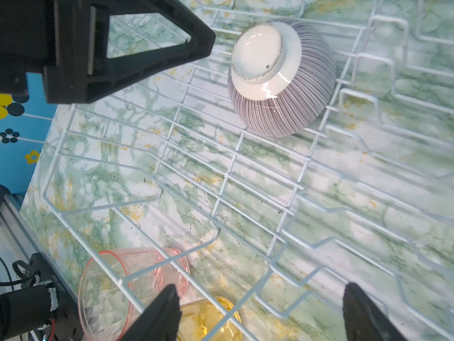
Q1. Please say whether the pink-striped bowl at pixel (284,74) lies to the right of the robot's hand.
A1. Yes

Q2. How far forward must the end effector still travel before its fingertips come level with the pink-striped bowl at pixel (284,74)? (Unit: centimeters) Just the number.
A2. 14.7

